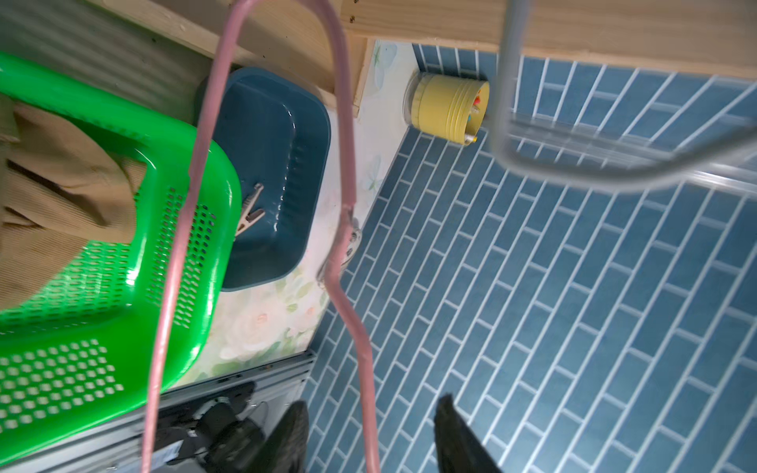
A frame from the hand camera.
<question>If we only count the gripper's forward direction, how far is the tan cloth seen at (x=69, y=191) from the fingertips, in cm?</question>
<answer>14.6 cm</answer>
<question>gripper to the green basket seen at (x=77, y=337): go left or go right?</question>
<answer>left</answer>
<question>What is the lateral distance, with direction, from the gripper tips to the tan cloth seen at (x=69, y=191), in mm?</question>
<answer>left by 237 mm</answer>
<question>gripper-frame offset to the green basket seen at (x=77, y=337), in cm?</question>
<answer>left by 31.0 cm, down by 11.2 cm, forward by 15.1 cm</answer>
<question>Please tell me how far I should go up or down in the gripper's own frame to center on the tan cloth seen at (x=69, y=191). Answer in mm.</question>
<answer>up by 36 mm</answer>
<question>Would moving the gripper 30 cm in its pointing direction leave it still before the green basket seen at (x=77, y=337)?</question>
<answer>nope</answer>
